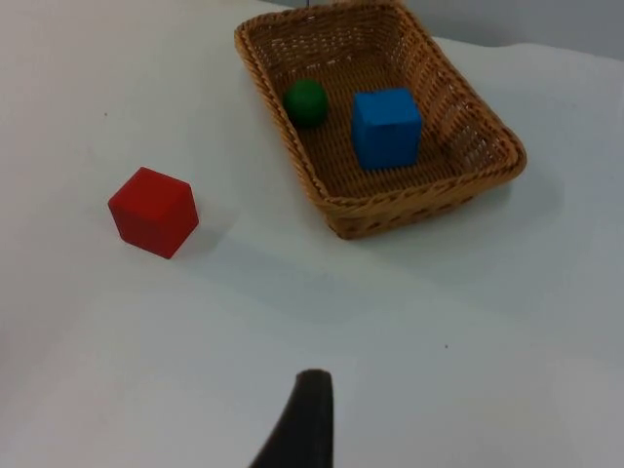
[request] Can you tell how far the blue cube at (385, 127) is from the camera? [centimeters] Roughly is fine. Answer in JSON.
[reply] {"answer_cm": 51}
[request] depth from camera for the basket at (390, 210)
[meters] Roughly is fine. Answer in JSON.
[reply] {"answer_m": 0.46}
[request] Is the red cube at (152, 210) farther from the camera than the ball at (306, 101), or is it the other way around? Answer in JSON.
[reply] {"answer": "ball"}
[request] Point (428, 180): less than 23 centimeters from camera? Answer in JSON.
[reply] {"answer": false}
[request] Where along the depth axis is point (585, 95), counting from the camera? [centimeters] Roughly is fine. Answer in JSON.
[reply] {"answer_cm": 64}
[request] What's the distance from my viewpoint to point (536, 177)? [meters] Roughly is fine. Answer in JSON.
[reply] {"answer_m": 0.56}
